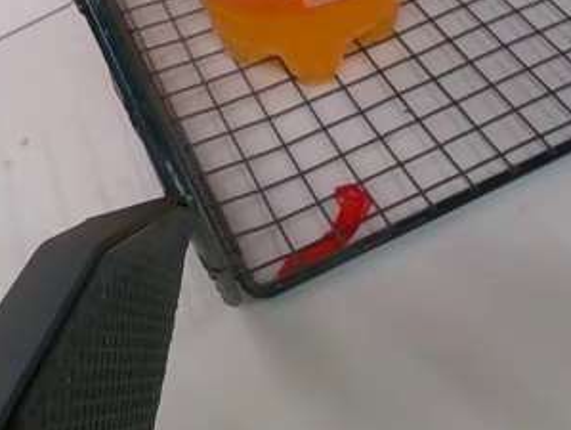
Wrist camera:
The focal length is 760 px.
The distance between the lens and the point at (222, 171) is 8.8 inches.
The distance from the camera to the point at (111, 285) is 3.2 inches.
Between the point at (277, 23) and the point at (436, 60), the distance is 2.0 inches.
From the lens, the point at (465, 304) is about 7.2 inches away.
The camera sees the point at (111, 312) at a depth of 3.2 inches.
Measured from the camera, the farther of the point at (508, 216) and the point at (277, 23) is the point at (277, 23).
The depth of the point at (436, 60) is 9.2 inches.
